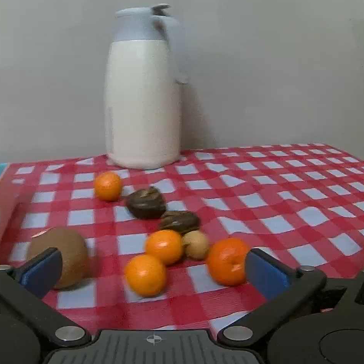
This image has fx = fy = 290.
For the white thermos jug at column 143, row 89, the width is 0.12 m.
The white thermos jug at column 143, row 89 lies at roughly 0.42 m from the camera.
